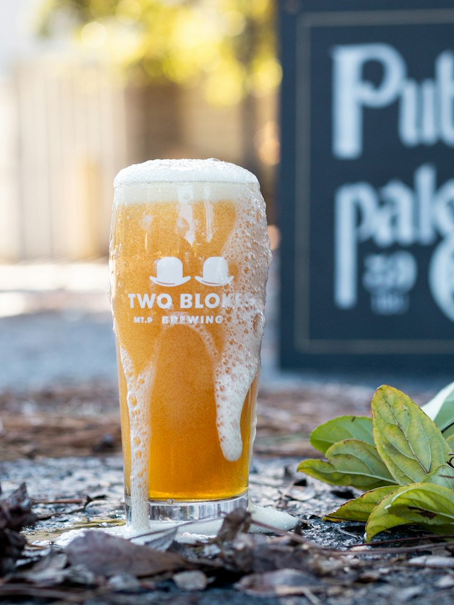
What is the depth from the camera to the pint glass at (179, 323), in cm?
63.3
